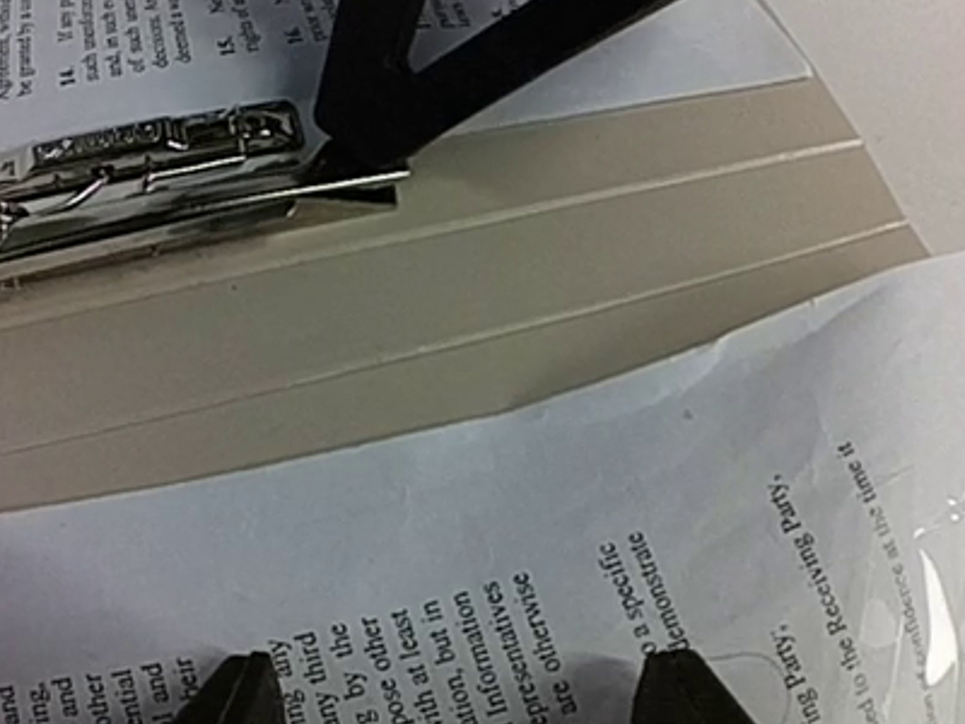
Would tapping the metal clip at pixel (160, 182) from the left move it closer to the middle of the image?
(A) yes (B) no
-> A
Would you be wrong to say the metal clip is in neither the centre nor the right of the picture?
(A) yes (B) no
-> B
